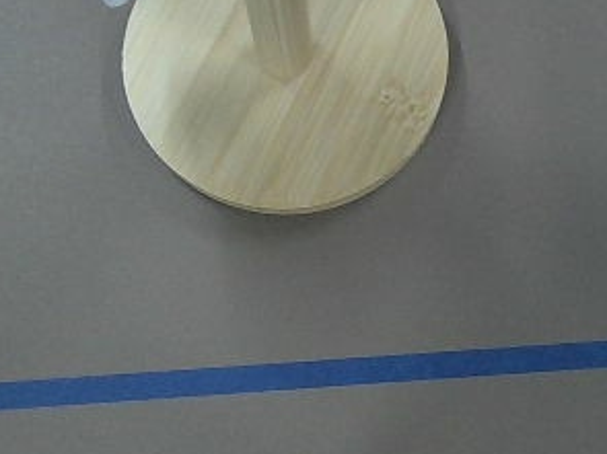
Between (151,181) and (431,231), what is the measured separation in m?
0.11

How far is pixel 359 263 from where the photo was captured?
0.36 m

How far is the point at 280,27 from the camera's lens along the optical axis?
333 mm

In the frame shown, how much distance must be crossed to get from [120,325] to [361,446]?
0.325 feet

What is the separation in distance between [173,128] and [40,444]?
0.409 ft

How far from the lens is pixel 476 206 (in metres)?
0.36

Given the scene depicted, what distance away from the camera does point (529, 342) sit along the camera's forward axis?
350mm

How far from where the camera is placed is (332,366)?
13.84 inches

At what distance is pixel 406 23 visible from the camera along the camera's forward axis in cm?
37.3

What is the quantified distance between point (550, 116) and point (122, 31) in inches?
6.84

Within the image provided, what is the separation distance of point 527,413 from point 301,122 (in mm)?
137

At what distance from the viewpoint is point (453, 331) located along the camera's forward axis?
1.156ft

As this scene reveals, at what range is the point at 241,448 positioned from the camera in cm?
34.6

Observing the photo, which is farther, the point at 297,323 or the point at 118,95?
the point at 118,95

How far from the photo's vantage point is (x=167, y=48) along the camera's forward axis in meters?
0.38

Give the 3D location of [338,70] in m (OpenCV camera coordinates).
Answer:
(0.014, -0.060, 0.369)

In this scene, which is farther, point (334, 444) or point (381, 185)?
point (381, 185)

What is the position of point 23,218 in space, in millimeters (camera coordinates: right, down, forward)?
(-105, -3, 372)

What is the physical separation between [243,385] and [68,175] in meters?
0.11

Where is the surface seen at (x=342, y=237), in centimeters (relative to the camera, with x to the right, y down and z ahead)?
(1.5, 0.4, 36.4)

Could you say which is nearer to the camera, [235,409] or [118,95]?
[235,409]
